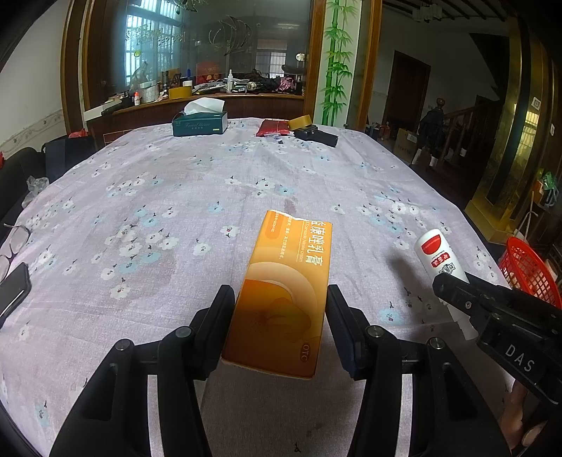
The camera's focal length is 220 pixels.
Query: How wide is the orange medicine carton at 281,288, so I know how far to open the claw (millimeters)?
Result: 45 mm.
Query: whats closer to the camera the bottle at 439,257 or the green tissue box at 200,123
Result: The bottle.
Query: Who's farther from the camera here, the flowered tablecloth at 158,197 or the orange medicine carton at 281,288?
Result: The flowered tablecloth.
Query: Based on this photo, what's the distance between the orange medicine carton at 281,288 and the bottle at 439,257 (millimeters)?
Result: 127 mm.
